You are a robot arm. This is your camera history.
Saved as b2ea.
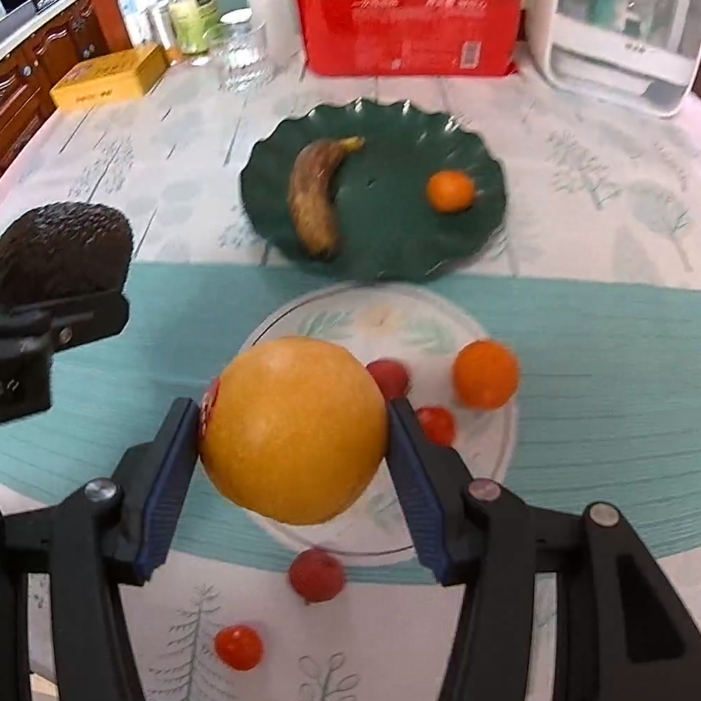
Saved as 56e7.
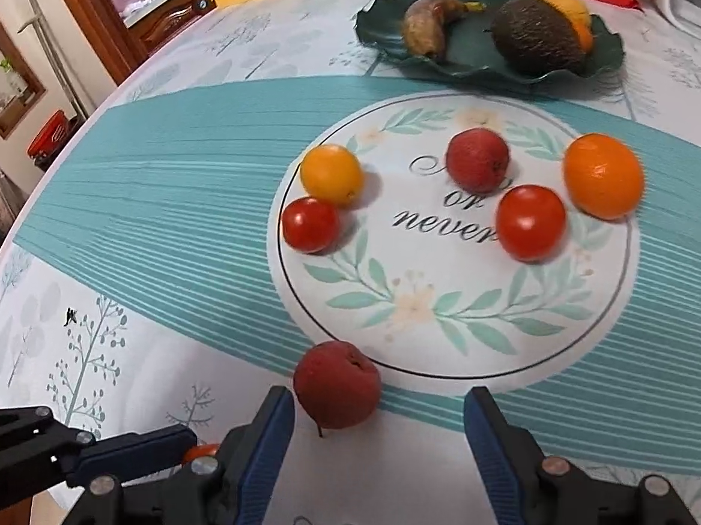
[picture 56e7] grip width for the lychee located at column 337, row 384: 0.030 metres
